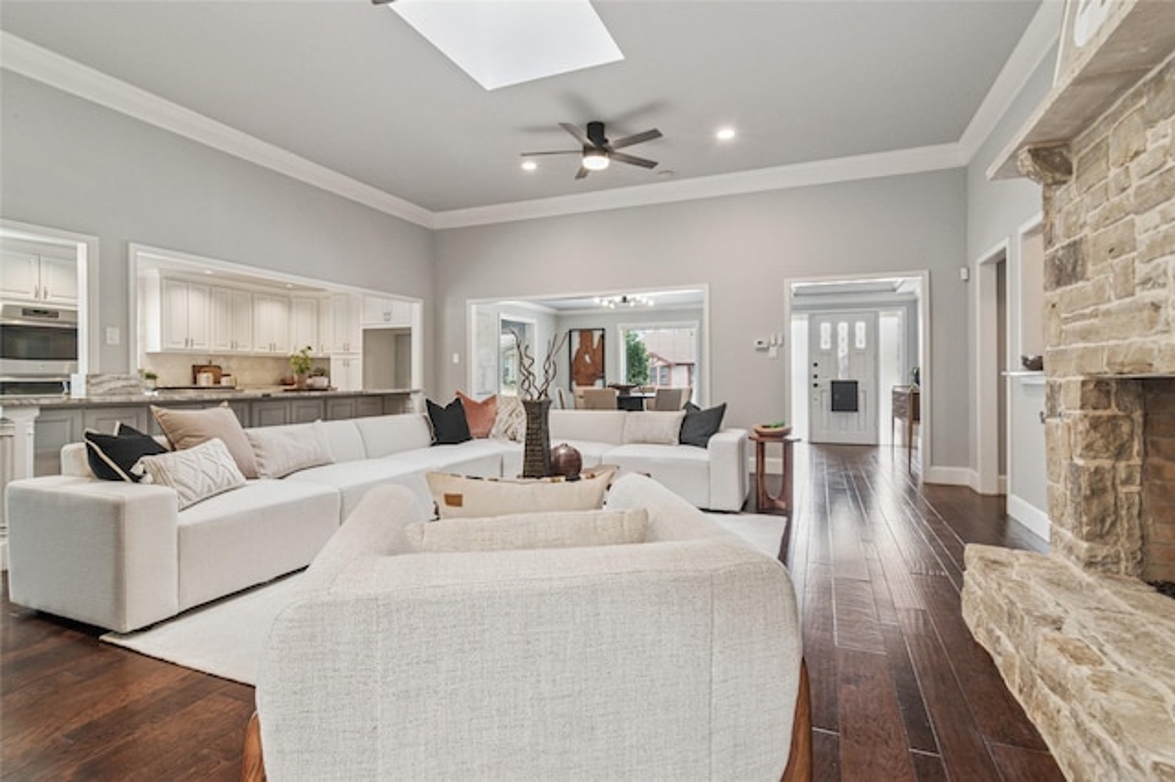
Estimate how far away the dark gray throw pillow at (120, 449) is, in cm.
247.5
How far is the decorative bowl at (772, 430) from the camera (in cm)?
425.0
